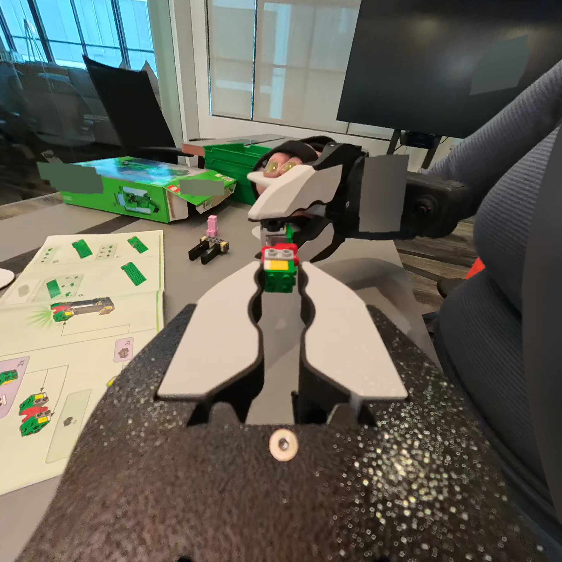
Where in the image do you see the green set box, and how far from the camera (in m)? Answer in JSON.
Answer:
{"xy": [136, 188], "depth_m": 0.477}

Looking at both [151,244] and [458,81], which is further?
[458,81]

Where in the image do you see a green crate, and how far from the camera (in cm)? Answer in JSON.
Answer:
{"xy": [234, 158], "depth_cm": 61.0}

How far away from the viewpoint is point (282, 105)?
3665 mm

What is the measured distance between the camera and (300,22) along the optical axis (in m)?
3.136

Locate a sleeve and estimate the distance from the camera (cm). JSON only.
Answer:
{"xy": [501, 152], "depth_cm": 28.9}

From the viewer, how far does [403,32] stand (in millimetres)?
1999

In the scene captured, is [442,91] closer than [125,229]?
No

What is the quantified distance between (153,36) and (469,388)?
489.8cm

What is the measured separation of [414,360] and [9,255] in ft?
1.760

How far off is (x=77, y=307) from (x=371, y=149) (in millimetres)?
4188

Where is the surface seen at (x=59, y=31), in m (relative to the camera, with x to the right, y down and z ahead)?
(-3.442, -3.874, 3.660)

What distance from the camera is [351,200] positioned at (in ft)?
0.690

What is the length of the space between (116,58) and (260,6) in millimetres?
2384

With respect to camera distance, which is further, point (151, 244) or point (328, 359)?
point (151, 244)

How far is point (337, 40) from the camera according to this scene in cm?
314.5

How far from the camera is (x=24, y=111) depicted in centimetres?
252.2

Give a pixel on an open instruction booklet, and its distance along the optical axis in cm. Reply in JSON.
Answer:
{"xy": [82, 289], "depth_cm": 31.1}

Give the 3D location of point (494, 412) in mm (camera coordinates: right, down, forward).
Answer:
(197, 122, 218)

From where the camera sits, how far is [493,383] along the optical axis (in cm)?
22.3

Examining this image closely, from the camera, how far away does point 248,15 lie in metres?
3.209
